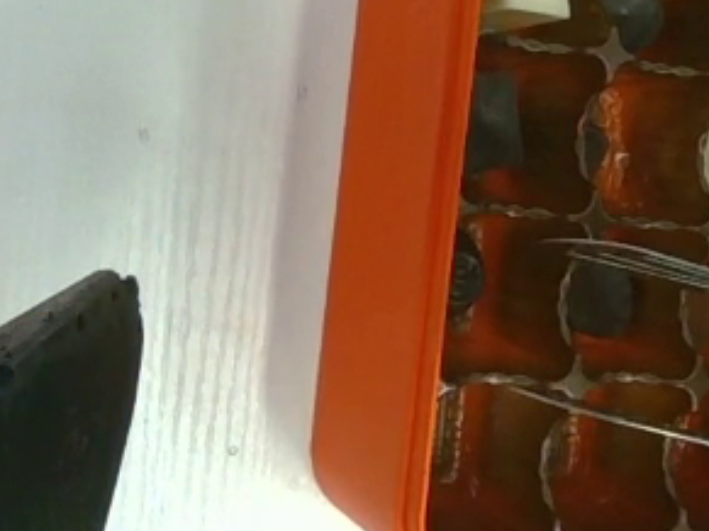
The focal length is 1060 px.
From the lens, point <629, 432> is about 11.7 in away.
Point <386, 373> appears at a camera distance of 10.2 in.
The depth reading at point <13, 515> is 4.3 in.
